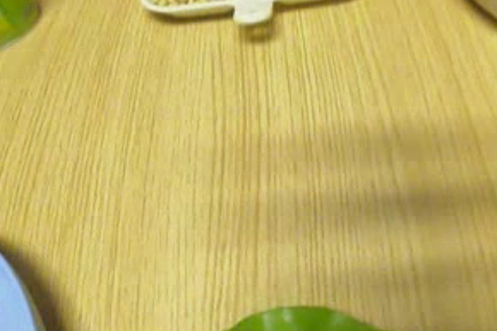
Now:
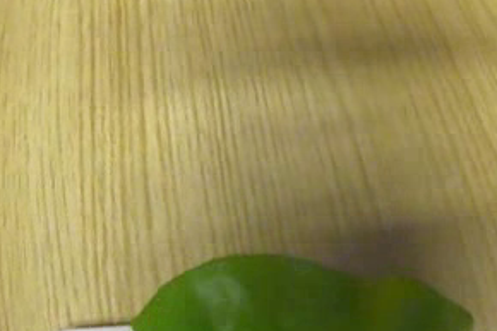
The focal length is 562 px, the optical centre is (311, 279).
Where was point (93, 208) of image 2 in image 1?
[214, 268]
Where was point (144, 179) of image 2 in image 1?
[255, 252]
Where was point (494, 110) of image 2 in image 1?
out of view
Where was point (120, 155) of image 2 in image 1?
[239, 232]
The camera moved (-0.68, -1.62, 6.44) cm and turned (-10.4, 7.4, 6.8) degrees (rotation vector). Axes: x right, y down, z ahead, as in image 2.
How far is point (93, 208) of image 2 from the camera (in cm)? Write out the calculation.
In image 1: (214, 268)
Lens distortion: too large to triangulate
Depth ≈ 17.1 cm
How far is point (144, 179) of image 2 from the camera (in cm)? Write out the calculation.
In image 1: (255, 252)
Lens distortion: too large to triangulate
Depth ≈ 17.3 cm
